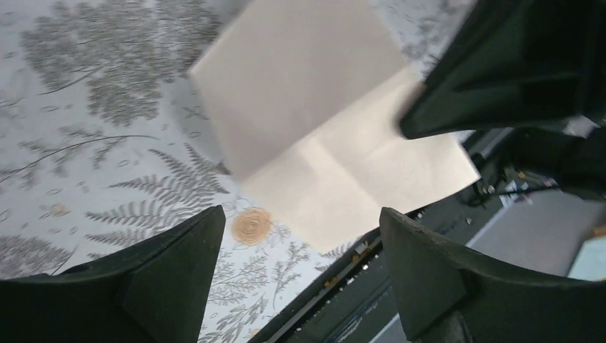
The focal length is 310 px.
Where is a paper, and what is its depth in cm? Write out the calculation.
Pixel: (306, 78)
Endpoints: (233, 172), (407, 64)
Size in pixels = sqrt((407 - 233)**2 + (172 - 64)**2) = 205 px
Real size ~ 11.6 cm
Distance from the camera = focal length * real size / size in pixels = 310 * 11.6 / 205 = 17.5 cm
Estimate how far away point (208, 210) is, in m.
0.134
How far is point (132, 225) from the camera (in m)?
0.263
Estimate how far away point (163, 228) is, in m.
0.275
